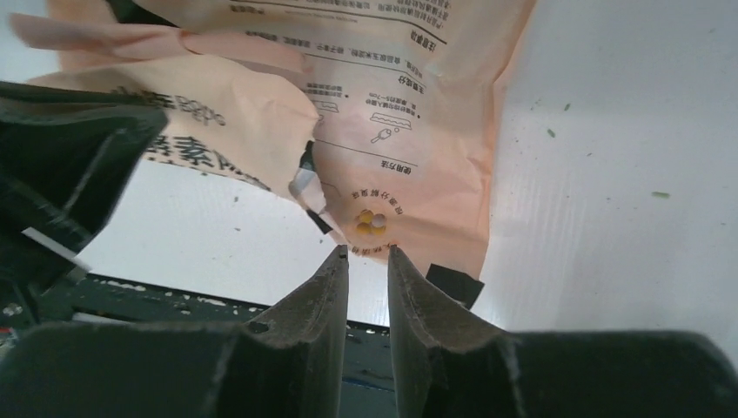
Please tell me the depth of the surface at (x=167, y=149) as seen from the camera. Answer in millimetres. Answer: 244 millimetres
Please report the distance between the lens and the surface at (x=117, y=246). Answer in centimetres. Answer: 31.7 centimetres
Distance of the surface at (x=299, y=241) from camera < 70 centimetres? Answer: Yes
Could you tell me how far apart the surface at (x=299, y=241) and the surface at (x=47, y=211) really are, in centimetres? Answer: 14.8 centimetres
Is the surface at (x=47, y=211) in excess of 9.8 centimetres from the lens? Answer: Yes
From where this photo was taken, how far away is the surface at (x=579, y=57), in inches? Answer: 7.2 inches
